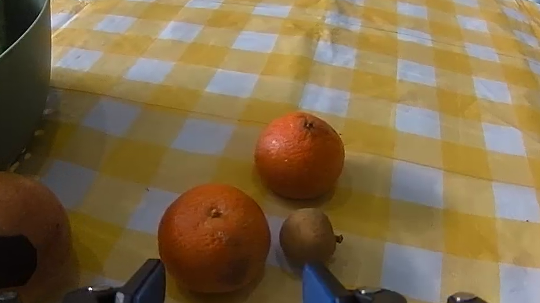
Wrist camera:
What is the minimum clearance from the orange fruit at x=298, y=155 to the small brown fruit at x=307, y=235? approximately 18 mm
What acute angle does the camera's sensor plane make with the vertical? approximately 45°
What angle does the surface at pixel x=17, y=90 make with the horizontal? approximately 76°
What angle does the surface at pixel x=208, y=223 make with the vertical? approximately 80°
